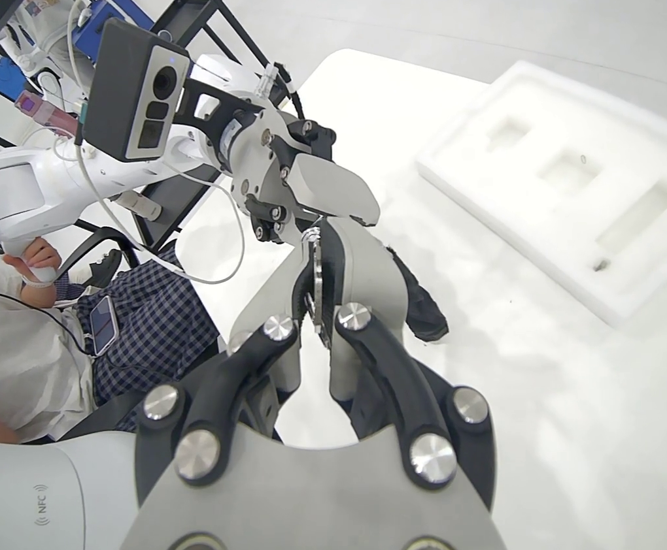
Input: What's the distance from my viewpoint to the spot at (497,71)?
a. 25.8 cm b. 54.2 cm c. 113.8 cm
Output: c.
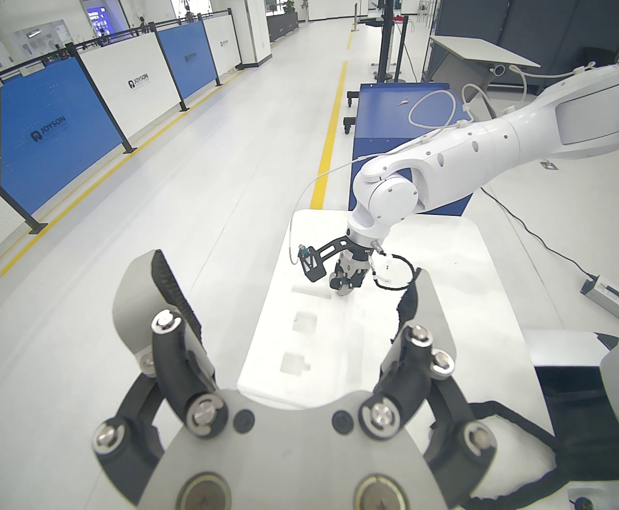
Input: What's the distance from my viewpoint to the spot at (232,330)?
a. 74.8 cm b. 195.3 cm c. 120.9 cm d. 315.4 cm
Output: c.
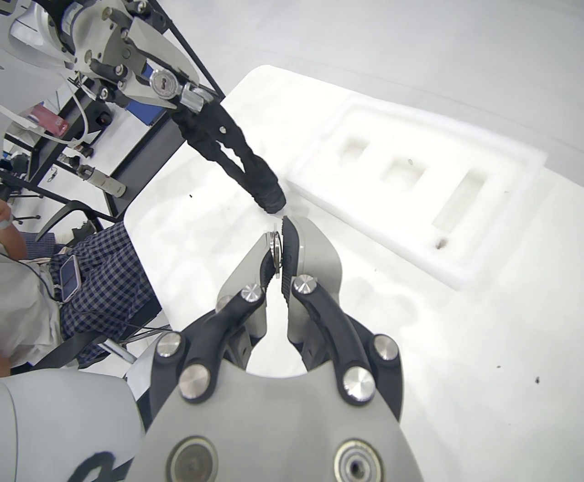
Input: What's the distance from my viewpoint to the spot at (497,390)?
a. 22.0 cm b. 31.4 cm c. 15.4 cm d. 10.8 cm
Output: a.
